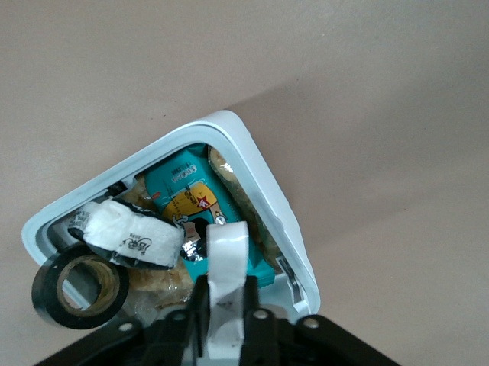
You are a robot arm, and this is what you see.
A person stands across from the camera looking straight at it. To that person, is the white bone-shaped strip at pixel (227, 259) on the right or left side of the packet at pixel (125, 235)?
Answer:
left
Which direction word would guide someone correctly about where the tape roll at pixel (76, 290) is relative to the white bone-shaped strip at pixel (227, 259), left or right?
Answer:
left
